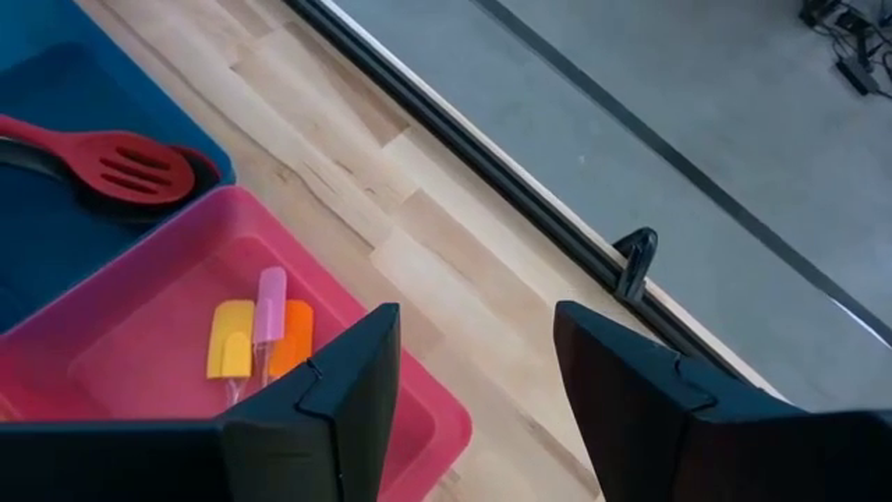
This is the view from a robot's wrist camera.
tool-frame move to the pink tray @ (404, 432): 42 mm left, then 207 mm down, then 187 mm forward
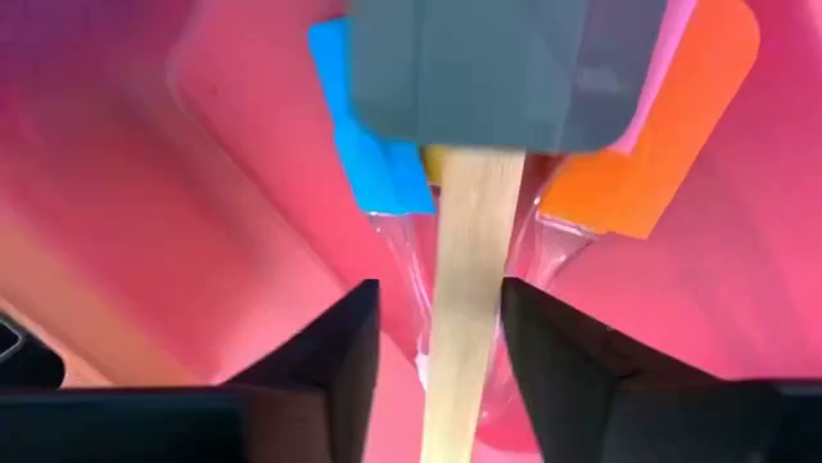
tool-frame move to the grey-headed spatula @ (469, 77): 1 mm right, then 54 mm up, then 11 mm back
